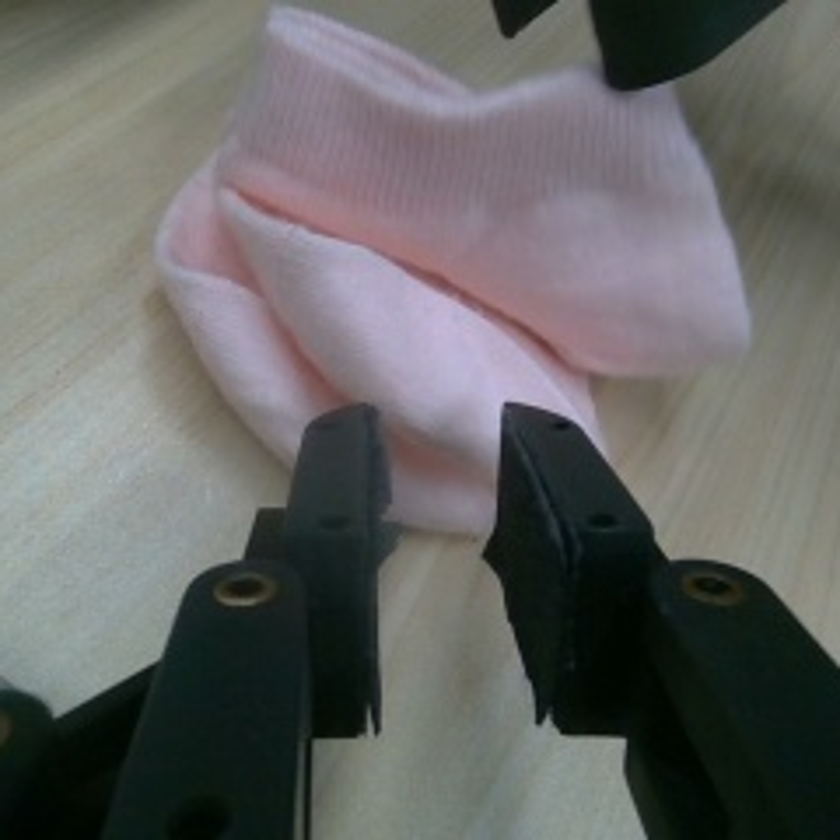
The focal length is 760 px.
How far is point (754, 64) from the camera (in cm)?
25.6
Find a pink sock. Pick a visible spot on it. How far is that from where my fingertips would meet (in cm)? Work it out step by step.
Where the fingertips would meet: at (430, 470), depth ≈ 11.4 cm
Pink sock: at (446, 246), depth ≈ 11.7 cm
Forward = object depth - fingertip depth = 11.7 - 11.4 = 0.3 cm
Right of the fingertips ≈ 0.3 cm
Down from the fingertips ≈ -3.4 cm
Distance = √(forward² + right² + down²) = √(0.3² + 0.3² + (-3.4)²) = 3.4 cm
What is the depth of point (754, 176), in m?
0.222
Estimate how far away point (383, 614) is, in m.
0.121
